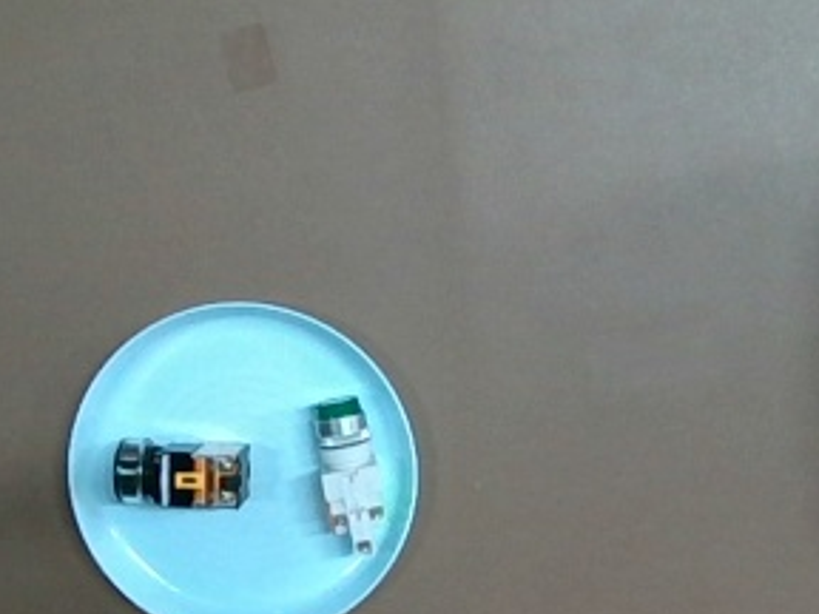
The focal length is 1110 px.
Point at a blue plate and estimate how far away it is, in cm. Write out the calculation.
Location: (234, 370)
Edges: (69, 471), (416, 471)
Size in the image = 416 - 69 = 347 px
True size ≈ 18.5 cm
Distance = focal length × true size / size in the image = 1110 × 18.5 / 347 = 59.2 cm
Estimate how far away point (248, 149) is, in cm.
56.7
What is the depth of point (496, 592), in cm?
61.5
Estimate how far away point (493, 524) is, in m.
0.608
